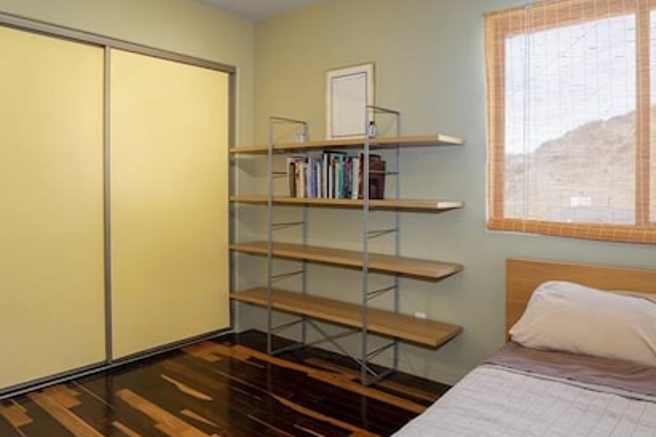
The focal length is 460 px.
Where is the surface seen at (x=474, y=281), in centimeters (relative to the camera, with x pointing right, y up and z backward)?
(86, -36, -263)

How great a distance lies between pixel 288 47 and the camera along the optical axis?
11.6 ft

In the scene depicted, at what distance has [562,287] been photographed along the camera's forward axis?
6.78 ft

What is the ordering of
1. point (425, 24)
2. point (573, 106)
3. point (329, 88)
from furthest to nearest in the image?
point (329, 88) → point (425, 24) → point (573, 106)

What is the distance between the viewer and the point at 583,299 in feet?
6.40

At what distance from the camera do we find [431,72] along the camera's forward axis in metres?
2.71

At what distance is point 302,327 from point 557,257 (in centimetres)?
196

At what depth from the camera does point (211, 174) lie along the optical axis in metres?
3.64

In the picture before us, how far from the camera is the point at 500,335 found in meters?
2.55

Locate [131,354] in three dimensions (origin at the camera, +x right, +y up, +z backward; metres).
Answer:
(-1.30, -0.90, -3.30)

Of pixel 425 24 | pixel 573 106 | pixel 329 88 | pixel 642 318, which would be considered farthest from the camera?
pixel 329 88

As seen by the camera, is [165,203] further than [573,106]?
Yes

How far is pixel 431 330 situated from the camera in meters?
2.63

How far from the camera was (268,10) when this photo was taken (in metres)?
3.49

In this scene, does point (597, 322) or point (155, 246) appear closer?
point (597, 322)

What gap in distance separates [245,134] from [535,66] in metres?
2.35

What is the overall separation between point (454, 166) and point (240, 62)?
206 cm

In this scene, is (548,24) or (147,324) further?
(147,324)

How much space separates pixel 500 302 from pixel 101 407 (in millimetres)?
2242

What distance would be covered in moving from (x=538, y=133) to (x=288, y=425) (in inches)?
78.6

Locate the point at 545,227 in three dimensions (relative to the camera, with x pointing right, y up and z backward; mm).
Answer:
(1160, -44, -2342)

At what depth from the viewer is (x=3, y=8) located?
8.49 ft

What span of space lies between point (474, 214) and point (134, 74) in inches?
95.7
